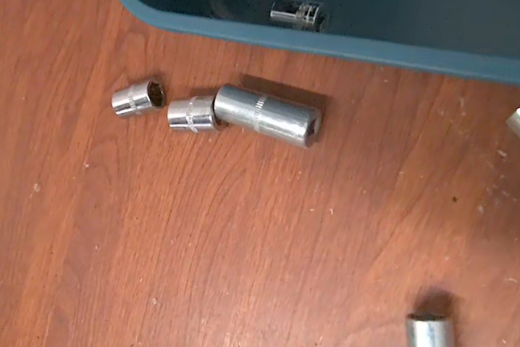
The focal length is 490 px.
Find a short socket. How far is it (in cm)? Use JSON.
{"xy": [143, 97], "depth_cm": 25.1}
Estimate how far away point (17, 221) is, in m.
0.32
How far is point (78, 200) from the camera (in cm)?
29.2
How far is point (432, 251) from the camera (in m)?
0.19
